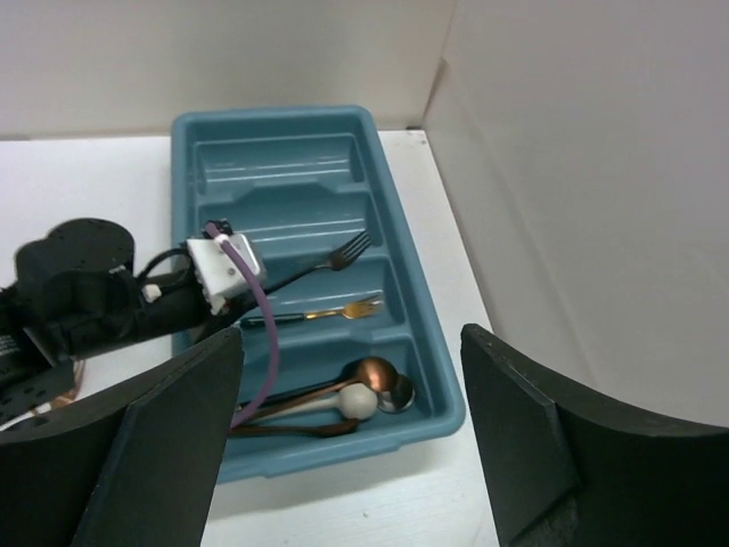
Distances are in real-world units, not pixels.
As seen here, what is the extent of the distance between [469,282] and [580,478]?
2.055 ft

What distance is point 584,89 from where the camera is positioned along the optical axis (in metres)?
0.447

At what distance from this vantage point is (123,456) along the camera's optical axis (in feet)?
0.251

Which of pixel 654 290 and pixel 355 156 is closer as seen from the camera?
pixel 654 290

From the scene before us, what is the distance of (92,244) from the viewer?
0.326 meters

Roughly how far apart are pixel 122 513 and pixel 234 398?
0.060 m

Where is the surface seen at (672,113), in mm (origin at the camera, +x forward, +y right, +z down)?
(359, 247, -132)

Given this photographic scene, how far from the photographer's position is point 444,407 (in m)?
0.488

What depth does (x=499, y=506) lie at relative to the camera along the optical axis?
0.345ft

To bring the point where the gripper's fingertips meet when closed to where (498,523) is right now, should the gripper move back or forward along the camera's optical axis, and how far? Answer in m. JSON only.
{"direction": "back", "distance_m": 0.042}

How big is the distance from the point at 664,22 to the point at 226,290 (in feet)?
1.350

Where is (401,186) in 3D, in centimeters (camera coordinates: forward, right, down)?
(76.0, 5.9, -15.2)

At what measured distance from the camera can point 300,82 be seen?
2.378 feet

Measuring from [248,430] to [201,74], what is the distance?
0.524 meters

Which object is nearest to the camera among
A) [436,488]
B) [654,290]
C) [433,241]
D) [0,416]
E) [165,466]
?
[165,466]

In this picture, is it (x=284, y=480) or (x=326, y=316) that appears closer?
(x=284, y=480)

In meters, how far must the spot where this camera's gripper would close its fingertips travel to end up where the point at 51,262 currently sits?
0.262

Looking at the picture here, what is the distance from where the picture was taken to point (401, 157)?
794 mm

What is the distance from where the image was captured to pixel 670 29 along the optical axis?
354 mm

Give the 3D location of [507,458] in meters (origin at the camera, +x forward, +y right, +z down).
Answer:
(0.098, 0.031, 0.040)

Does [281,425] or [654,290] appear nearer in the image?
[654,290]

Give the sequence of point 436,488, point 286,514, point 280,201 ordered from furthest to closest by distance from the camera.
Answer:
point 280,201 → point 436,488 → point 286,514

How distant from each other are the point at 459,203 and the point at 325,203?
22.3 cm

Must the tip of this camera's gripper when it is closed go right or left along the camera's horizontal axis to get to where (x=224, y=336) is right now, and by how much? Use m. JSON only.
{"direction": "left", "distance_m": 0.037}

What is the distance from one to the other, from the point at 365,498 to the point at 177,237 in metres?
0.377

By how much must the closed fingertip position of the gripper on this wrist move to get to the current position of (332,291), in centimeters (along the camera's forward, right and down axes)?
(46.9, -4.2, 0.0)

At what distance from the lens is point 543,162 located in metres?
0.523
